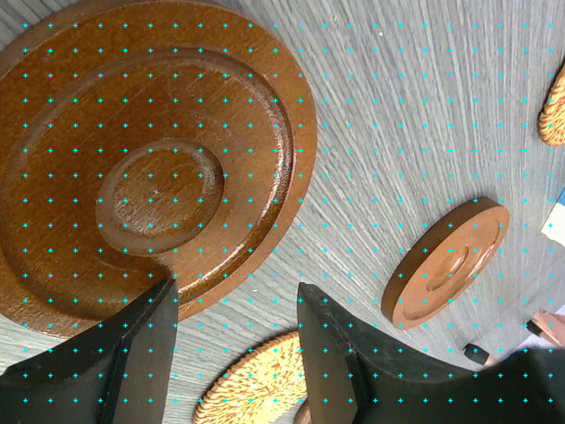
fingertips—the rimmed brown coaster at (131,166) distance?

Approximately 2.3 inches.

